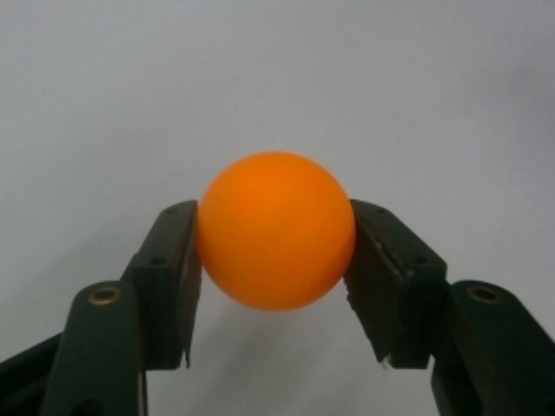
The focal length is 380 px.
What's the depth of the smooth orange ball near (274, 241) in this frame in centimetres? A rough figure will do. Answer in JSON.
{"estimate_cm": 7}
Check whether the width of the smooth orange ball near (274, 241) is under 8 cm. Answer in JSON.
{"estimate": true}
